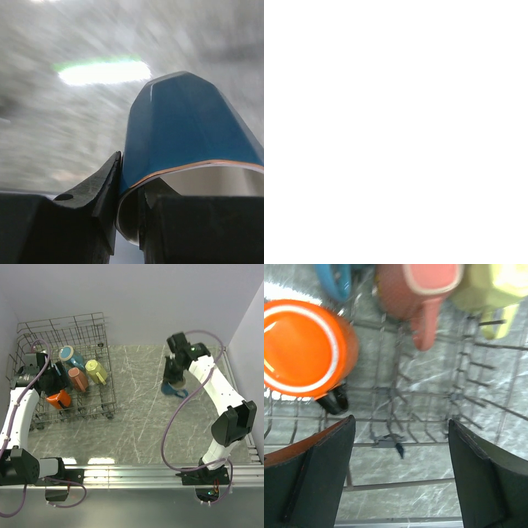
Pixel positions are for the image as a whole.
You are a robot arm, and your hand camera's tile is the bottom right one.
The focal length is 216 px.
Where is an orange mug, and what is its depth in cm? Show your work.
Location: (295, 346)
Opposite edges: (289, 395), (309, 302)
Span in the image = √((309 − 289)² + (395 − 302)²) = 95 px
True span ≈ 7.8 cm
Depth = focal length × true span / span in the image = 216 × 7.8 / 95 = 17.7 cm
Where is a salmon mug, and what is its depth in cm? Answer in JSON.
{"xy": [422, 286], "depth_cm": 17.3}
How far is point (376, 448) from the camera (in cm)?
36.7
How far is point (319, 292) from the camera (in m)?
0.275
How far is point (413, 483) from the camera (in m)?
0.215
